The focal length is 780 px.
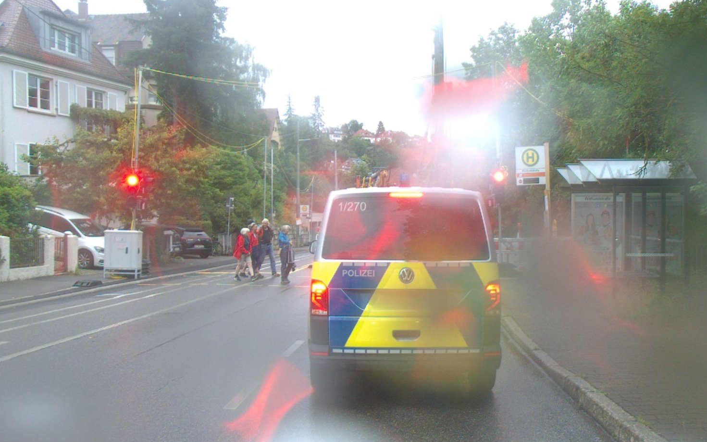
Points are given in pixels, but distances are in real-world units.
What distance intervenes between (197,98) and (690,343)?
40143mm

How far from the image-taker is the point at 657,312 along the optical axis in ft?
39.8

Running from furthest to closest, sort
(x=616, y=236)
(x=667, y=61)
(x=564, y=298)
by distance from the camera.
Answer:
1. (x=616, y=236)
2. (x=564, y=298)
3. (x=667, y=61)

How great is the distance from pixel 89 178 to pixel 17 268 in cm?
888

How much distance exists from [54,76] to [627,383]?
1384 inches

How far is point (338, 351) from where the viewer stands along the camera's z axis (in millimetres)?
7010

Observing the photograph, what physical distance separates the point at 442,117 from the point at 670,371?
168ft

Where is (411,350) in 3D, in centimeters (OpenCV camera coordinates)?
(52, 111, 695)

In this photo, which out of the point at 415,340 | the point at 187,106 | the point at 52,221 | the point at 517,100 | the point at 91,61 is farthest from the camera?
the point at 187,106

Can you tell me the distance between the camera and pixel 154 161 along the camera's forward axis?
92.3 feet

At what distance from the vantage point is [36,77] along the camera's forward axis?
119ft

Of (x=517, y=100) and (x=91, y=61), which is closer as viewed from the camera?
(x=517, y=100)

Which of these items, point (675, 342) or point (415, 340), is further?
point (675, 342)

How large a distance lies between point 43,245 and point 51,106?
16.9 metres

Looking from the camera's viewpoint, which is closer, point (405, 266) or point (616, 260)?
point (405, 266)

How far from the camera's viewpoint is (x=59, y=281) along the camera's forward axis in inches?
842

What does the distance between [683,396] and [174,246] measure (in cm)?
2801

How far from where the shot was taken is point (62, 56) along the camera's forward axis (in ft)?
125

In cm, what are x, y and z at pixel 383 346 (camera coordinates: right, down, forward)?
(27, 107, 696)

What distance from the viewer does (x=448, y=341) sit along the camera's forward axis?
22.8ft

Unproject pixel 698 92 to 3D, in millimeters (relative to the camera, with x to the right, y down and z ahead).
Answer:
(5986, -2133, 13254)

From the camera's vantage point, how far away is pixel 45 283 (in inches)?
805

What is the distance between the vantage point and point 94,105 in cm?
4016
